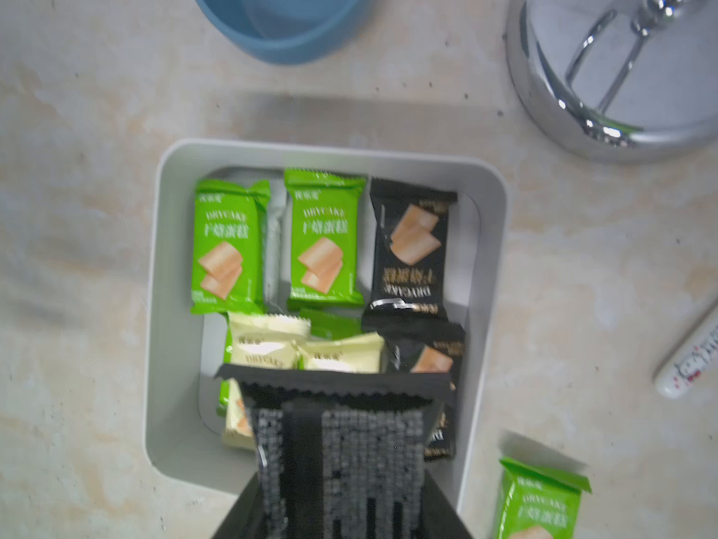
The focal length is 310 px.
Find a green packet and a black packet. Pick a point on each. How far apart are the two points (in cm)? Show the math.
Green packet: pixel (540, 491), depth ~ 19.3 cm
Black packet: pixel (409, 207), depth ~ 18.9 cm
Gap across the image ~ 18.1 cm
Depth gap = 19.3 - 18.9 = 0.4 cm
Total distance = sqrt(gap across the image**2 + depth gap**2) = sqrt(18.1**2 + 0.4**2) = 18.1 cm
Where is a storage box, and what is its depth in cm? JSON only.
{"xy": [188, 454], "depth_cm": 20.8}
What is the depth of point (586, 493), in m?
0.203
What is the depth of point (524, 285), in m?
0.200
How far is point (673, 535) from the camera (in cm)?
19.6
